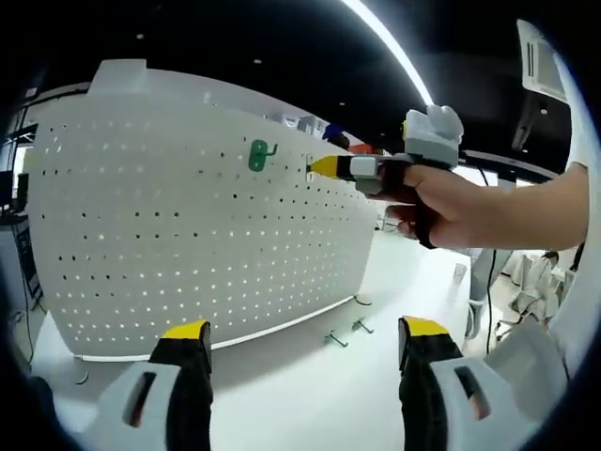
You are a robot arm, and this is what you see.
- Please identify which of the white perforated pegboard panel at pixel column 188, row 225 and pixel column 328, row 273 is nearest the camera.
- The white perforated pegboard panel at pixel column 188, row 225, I think.
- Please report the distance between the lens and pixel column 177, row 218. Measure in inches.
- Around 8.1 inches.
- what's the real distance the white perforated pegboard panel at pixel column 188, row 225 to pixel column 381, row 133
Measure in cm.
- It's about 463.5 centimetres.
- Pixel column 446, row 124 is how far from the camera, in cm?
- Its depth is about 14.9 centimetres.
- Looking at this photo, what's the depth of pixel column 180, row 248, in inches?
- Looks like 8.5 inches.
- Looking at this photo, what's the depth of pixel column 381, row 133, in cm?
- About 385.4 centimetres from the camera.
